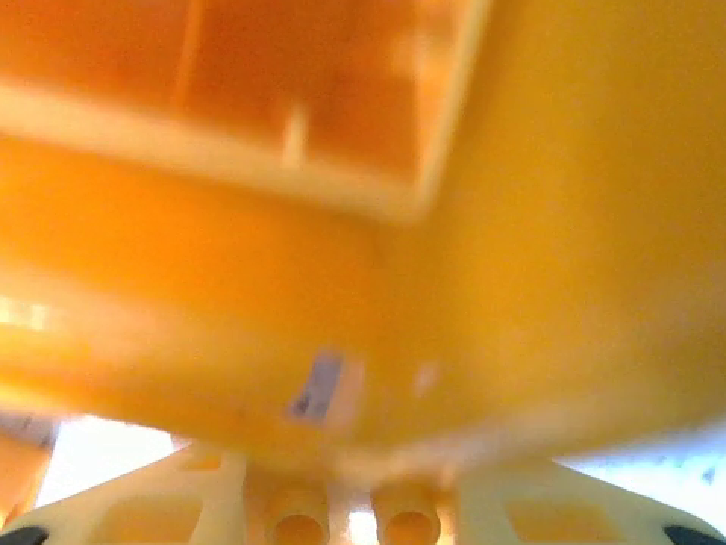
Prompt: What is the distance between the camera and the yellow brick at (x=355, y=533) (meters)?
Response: I'd estimate 0.090m.

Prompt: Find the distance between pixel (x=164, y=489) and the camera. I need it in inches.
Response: About 2.8in.

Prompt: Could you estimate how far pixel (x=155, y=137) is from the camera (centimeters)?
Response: Maybe 8.1cm.

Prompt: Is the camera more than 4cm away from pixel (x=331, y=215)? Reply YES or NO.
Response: YES

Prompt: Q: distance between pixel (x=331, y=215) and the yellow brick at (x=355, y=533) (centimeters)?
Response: Straight line: 4.7cm.

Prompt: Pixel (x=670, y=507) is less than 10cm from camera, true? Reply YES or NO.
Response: YES

